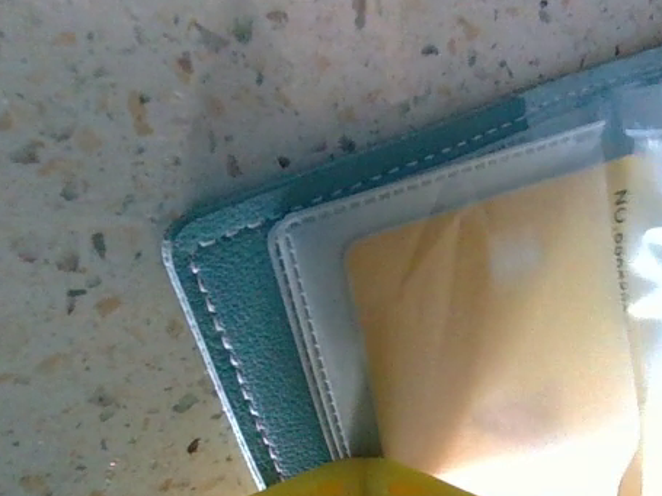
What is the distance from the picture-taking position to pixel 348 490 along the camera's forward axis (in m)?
0.076

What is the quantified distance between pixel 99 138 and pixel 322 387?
44 millimetres

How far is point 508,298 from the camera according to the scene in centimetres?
8.9

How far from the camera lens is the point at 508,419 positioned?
0.309 feet

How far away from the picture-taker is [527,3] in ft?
0.301

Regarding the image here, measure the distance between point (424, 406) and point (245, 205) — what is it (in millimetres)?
41

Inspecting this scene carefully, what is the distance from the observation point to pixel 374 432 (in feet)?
0.280

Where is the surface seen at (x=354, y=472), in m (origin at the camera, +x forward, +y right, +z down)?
(0.082, 0.003, 0.033)

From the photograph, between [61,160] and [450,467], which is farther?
[450,467]

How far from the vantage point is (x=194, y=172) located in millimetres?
73

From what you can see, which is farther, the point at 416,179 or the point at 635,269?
the point at 635,269

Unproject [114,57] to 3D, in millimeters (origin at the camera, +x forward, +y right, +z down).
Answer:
(66, -24, -21)

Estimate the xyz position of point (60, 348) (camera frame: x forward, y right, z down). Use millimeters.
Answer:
(69, -33, 12)

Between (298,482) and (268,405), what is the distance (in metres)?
0.012

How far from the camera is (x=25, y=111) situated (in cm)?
6.3

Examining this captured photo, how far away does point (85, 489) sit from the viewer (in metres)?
0.074

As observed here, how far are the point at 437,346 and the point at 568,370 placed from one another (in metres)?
0.030

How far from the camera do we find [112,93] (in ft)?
0.219

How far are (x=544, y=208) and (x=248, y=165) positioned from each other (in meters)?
0.047

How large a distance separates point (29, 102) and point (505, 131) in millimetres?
64
